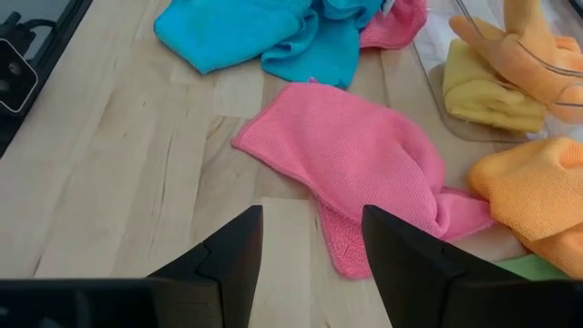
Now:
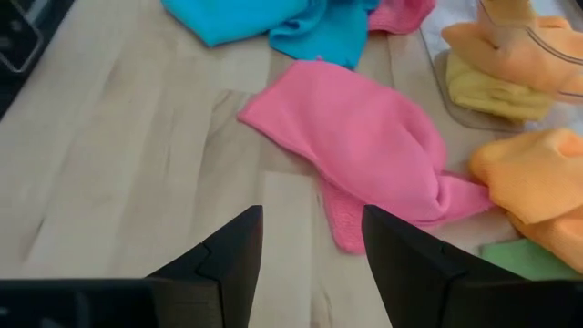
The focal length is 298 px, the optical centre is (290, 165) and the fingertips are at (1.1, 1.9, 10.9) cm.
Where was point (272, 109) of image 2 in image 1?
[266, 133]
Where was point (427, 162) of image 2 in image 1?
[424, 182]
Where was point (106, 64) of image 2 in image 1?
[100, 97]
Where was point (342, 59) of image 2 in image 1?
[336, 79]
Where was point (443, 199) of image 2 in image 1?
[442, 219]
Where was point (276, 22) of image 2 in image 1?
[268, 45]
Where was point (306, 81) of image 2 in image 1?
[300, 103]
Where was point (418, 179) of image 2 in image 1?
[416, 199]
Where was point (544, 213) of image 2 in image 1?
[549, 228]
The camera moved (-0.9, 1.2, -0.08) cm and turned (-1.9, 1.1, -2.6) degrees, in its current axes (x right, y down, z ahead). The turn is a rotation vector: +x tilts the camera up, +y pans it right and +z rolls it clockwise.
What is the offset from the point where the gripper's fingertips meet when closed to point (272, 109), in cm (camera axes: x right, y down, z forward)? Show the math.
Match in image 1: (266, 133)
Lens distortion: small
With the camera's turn undone = (266, 133) rotated by (1.9, -1.1, 2.6) degrees = (262, 122)
Disparity in y = 122 − 109 = 13 px
Pixels from centre = 122 − 165 = -43 px
Depth = (focal length × move down − pixels from centre × move ahead) / disparity = (298 × 1.2 − (-43) × (-0.08)) / 13 = (357.6 − 3.44) / 13 = 354.16 / 13 = 27.2 cm
Right of the camera = (x − centre x) × depth / focal length = (272 − 290) × 27.2 / 298 = -1.6 cm
Down from the camera = (y − centre y) × depth / focal length = (109 − 165) × 27.2 / 298 = -5.1 cm
Offset = (right, down, depth) − fingertips = (-1.6, -5.1, 27.2) − (1.1, 1.9, 10.9) = (-2.7, -7.0, 16.3) cm
Is that point where the fingertips would close? no
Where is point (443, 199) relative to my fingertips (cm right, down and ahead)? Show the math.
Match in image 1: (442, 219)
Lens distortion: small
With the camera's turn undone = (442, 219) rotated by (1.9, -1.1, 2.6) degrees = (432, 215)
Disparity in y = 215 − 199 = 16 px
Pixels from centre = 215 − 165 = 50 px
Depth = (focal length × move down − pixels from centre × move ahead) / disparity = (298 × 1.2 − 50 × (-0.08)) / 16 = (357.6 − (-4)) / 16 = 361.6 / 16 = 22.6 cm
Right of the camera = (x − centre x) × depth / focal length = (443 − 290) × 22.6 / 298 = 11.6 cm
Down from the camera = (y − centre y) × depth / focal length = (199 − 165) × 22.6 / 298 = 2.6 cm
Offset = (right, down, depth) − fingertips = (11.6, 2.6, 22.6) − (1.1, 1.9, 10.9) = (10.5, 0.7, 11.7) cm
Is that point where the fingertips would close? no
